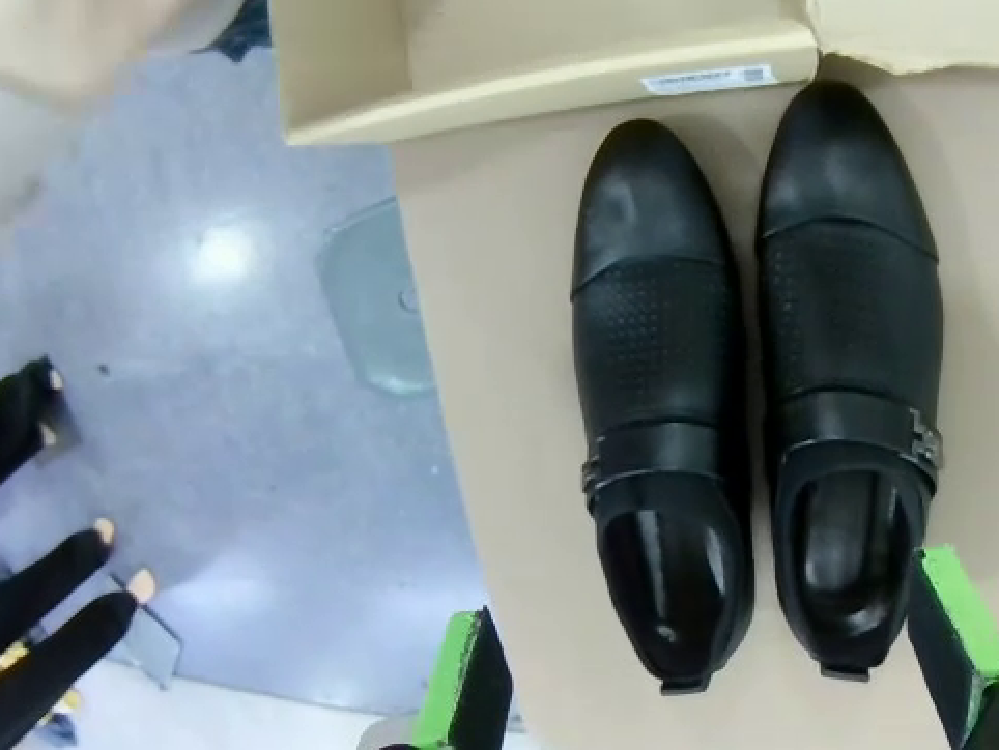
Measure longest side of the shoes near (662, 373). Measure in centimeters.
27.7 cm
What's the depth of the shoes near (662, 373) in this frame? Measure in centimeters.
33.1 cm
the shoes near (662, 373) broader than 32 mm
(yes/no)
yes
